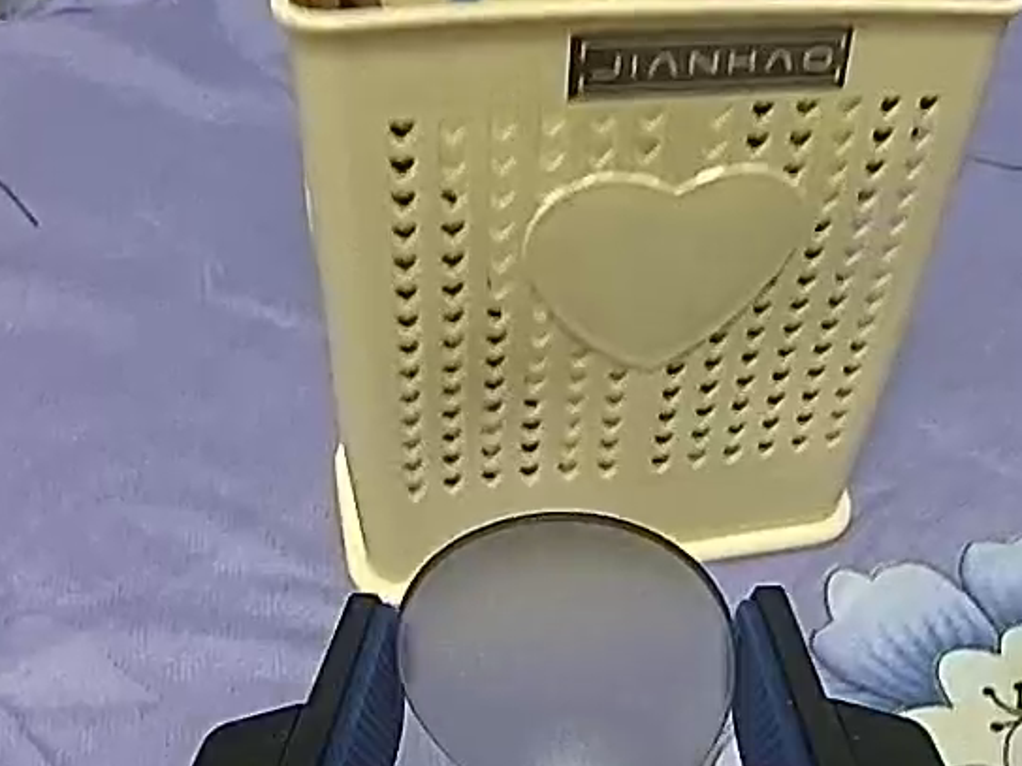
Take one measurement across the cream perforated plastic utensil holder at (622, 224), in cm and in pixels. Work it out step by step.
Real span ≈ 13.1 cm
Edge pixels: (314, 248), (954, 176)
Span in pixels = sqrt((954 - 314)^2 + (248 - 176)^2) = 644 px
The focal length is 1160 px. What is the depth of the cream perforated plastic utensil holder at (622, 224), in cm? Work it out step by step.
Distance = focal length * real span / span in pixels = 1160 * 13.1 / 644 = 23.6 cm
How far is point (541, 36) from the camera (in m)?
0.190
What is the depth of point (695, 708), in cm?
12.0
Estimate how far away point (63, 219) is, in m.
0.394
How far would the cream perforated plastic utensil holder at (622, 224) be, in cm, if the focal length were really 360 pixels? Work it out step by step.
Distance = focal length * real span / span in pixels = 360 * 13.1 / 644 = 7.3 cm
